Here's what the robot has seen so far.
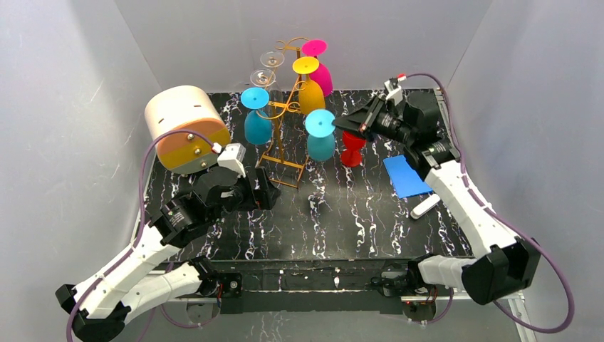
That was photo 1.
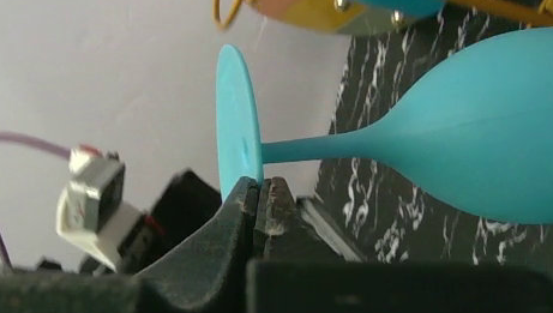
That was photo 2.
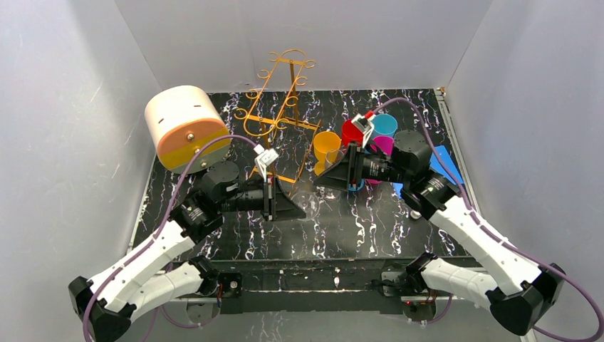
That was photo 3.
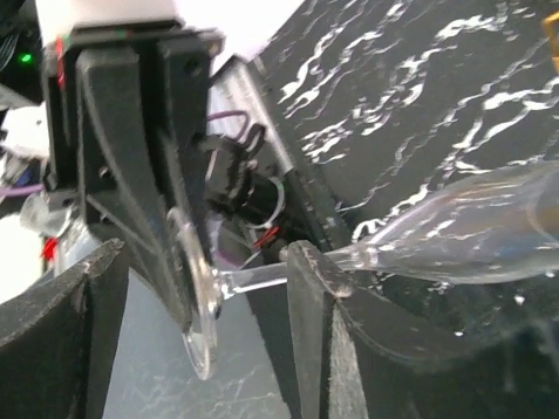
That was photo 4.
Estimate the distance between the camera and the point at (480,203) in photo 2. 157mm
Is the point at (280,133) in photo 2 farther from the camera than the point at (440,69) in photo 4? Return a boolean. true
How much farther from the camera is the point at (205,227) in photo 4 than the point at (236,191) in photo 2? 90mm
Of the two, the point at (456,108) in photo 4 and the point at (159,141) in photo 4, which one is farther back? the point at (456,108) in photo 4
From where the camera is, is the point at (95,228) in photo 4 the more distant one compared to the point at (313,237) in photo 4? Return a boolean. false
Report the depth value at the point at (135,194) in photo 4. 206mm
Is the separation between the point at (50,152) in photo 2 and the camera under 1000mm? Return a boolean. true
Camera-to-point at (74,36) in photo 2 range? 725mm
